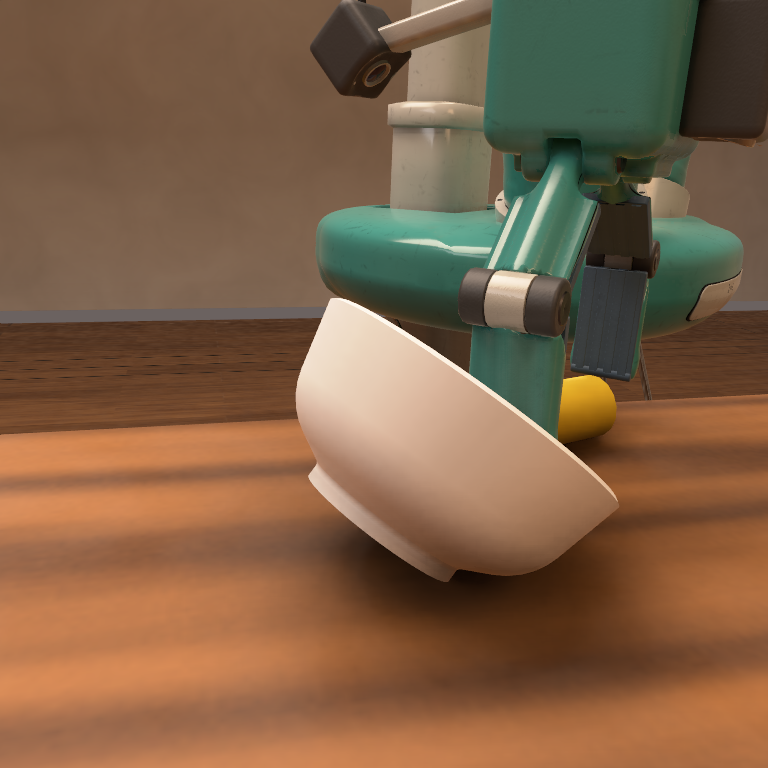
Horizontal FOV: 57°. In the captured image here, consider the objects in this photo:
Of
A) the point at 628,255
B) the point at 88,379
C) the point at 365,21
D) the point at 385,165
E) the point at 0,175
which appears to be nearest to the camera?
the point at 365,21

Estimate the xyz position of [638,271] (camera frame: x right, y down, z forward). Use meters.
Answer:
(0.098, -0.043, 0.270)

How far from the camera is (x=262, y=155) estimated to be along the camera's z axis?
390.4 centimetres

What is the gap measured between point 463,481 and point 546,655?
4.6 centimetres

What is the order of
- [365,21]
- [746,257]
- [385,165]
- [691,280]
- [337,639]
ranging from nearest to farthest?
[337,639]
[365,21]
[691,280]
[385,165]
[746,257]

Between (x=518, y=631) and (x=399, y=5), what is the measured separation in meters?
4.253

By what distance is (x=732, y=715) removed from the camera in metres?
0.137

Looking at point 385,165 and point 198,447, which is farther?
point 385,165

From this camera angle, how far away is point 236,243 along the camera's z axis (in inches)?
158.02

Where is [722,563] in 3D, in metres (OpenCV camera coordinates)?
(0.091, 0.048, 0.189)

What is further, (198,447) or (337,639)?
(198,447)

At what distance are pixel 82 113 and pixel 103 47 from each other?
34.3 centimetres

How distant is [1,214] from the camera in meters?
3.675

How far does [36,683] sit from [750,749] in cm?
13.6

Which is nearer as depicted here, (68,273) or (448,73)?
(448,73)

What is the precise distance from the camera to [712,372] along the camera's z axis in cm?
319.8

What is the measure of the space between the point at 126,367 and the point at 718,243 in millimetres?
2608

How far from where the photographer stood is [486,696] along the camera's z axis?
0.456ft

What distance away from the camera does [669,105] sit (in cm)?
17.9

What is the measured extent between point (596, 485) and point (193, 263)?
4.068 m

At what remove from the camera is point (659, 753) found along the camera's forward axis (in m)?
0.127

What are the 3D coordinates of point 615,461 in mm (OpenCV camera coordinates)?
(83, 28, 252)

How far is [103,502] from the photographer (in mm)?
209
